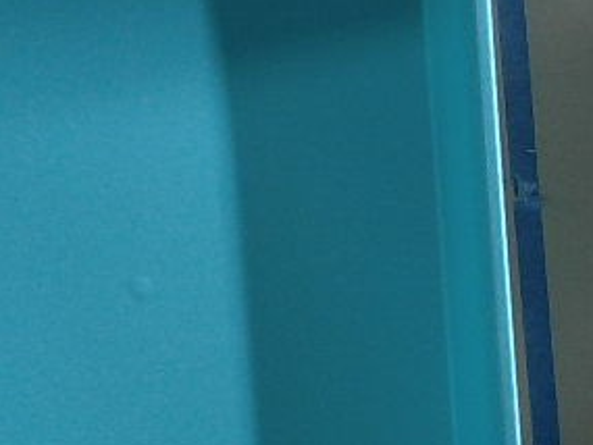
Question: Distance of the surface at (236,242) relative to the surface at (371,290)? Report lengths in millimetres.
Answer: about 52 millimetres

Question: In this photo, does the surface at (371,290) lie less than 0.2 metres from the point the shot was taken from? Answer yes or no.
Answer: no

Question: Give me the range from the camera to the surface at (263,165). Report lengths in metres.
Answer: about 0.353 metres

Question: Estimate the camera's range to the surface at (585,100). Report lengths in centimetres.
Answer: about 34.3 centimetres

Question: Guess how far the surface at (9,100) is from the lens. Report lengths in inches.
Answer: about 14.1 inches

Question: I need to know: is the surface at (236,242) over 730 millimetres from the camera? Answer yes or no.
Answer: no

